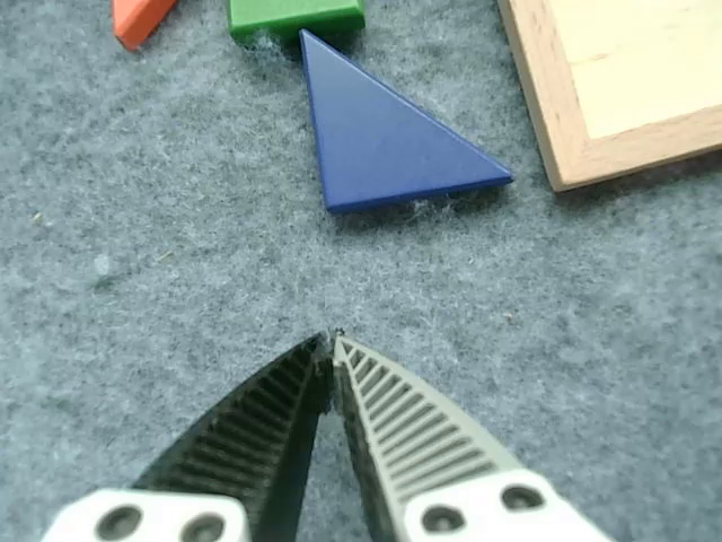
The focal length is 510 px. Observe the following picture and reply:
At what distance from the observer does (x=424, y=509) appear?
72mm

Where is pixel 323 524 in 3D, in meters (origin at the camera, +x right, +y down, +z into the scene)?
(-0.010, 0.066, 0.133)

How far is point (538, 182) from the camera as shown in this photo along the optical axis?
0.433 ft

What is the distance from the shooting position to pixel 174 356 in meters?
0.139

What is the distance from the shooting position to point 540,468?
0.420 feet

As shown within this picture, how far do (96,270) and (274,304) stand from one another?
51 millimetres

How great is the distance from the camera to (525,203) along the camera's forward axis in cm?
13.2

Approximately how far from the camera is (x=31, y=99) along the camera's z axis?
146 millimetres

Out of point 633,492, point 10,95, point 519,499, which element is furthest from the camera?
point 10,95

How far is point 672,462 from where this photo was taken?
12.5cm

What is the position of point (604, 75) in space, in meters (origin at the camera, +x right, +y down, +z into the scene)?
(0.061, -0.050, 0.129)

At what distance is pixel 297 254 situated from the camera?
0.137 metres

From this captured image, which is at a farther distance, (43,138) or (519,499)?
(43,138)

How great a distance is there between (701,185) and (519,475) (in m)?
0.095

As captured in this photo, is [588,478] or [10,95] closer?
[588,478]

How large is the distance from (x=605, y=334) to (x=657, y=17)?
8.1cm

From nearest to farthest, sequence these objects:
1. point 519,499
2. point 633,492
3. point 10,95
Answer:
point 519,499 < point 633,492 < point 10,95

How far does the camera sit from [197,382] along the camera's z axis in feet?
0.453

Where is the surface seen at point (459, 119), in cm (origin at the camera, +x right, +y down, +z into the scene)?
(2.6, -4.0, 13.5)

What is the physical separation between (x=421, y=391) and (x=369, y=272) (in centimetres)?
4.2

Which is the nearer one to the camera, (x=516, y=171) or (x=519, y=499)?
(x=519, y=499)

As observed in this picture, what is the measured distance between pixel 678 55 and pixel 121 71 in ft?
0.485

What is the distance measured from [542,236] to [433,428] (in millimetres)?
64
